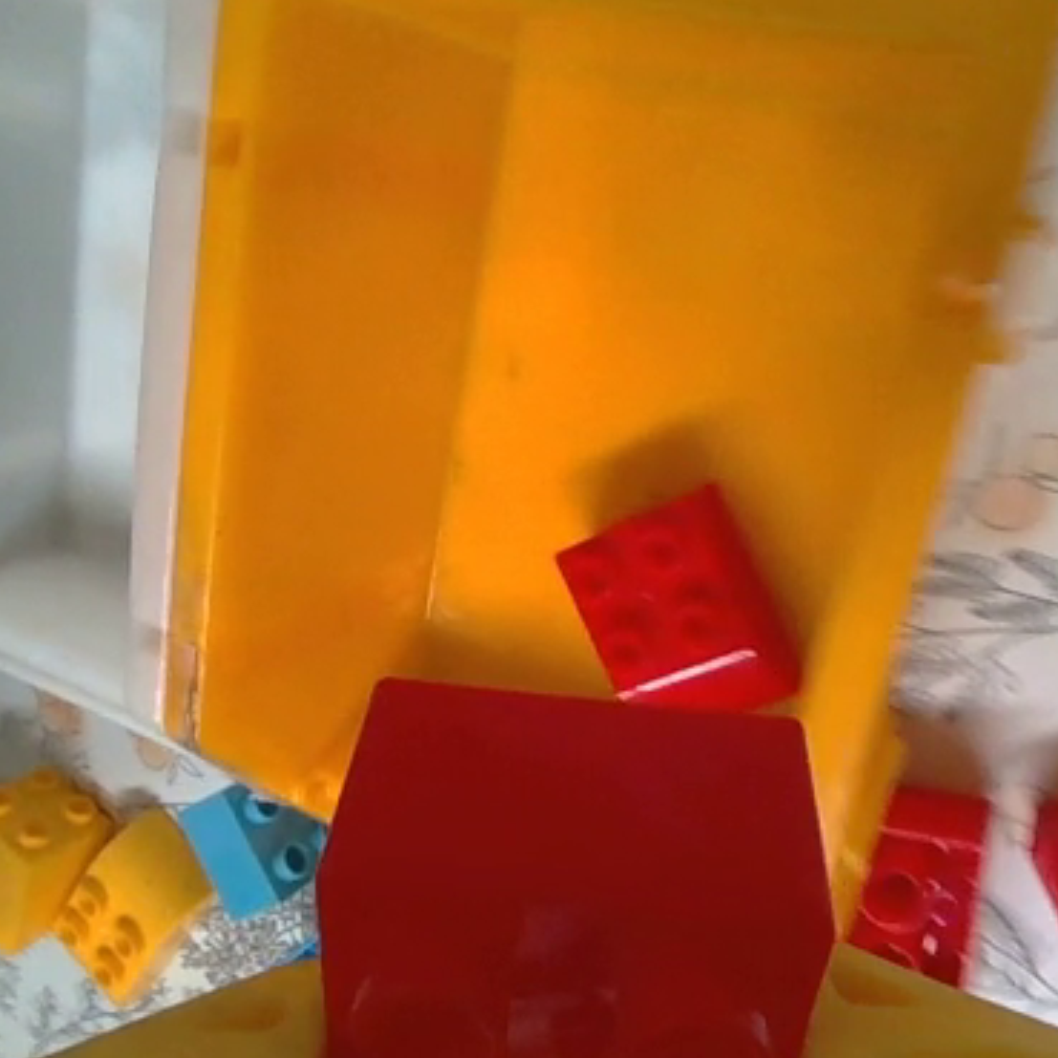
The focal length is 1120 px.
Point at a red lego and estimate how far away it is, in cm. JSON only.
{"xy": [678, 612], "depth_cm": 21.9}
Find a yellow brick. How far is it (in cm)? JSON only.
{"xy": [27, 835], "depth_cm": 32.1}
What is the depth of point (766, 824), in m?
0.073
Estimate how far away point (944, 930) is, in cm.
21.1
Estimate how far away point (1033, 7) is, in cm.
12.4
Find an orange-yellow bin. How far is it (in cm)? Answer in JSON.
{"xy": [594, 225], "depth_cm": 23.0}
